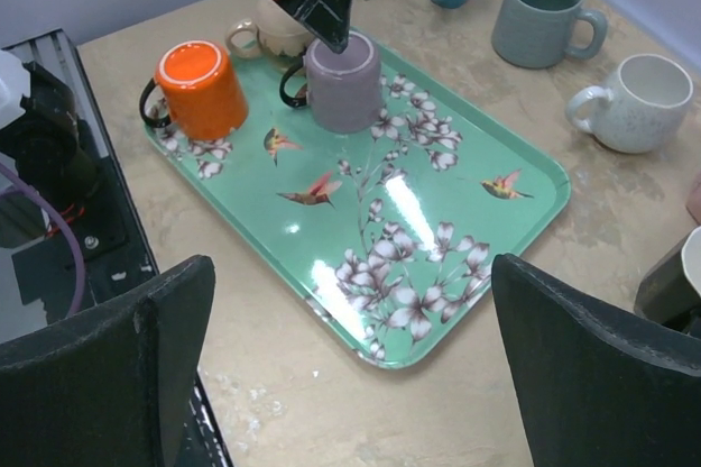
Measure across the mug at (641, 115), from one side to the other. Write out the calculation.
Physical span ≈ 9.5 cm
Edges: (611, 73), (661, 144)
Span in pixels = √((661 − 611)² + (144 − 73)²) = 87 px
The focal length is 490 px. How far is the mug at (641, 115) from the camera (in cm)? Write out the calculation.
Depth = focal length × physical span / span in pixels = 490 × 9.5 / 87 = 53.5 cm
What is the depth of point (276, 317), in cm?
48.1
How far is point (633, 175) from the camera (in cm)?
55.1
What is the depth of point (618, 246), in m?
0.508
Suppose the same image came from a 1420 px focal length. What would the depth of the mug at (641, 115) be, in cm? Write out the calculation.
Depth = focal length × physical span / span in pixels = 1420 × 9.5 / 87 = 155.1 cm
